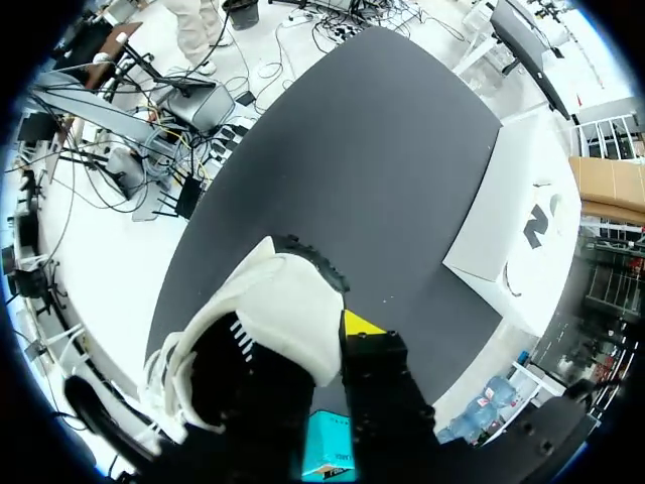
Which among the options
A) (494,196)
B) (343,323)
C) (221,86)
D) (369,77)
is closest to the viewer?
(343,323)

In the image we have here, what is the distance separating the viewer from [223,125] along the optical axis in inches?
33.59

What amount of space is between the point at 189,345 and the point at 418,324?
38.5 centimetres

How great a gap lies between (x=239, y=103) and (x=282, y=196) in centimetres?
94.5

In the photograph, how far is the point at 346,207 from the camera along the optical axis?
325mm

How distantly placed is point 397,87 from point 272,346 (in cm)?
43.5

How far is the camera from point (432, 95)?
31.9 centimetres

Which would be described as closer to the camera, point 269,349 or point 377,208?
point 269,349

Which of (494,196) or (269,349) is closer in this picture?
(269,349)

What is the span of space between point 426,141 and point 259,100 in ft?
3.503

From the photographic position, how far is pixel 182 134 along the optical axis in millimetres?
789

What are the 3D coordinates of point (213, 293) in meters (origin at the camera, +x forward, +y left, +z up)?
(0.318, 0.196, -0.097)

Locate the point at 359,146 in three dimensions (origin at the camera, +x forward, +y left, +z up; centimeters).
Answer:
(31.9, -5.2, 14.6)

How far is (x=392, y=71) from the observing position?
1.016ft

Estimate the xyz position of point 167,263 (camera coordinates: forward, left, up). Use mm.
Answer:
(1002, 952, -158)

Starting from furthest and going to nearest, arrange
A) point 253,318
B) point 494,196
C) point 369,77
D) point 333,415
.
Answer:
point 333,415
point 369,77
point 494,196
point 253,318

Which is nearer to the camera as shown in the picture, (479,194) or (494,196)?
(494,196)

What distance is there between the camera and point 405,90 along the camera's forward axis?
315 millimetres

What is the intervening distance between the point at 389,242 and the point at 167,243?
4.020 ft

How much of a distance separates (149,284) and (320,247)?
1.381 m

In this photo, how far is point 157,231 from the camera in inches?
38.43

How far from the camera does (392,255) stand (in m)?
0.337

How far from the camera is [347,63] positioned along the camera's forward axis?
30.3cm
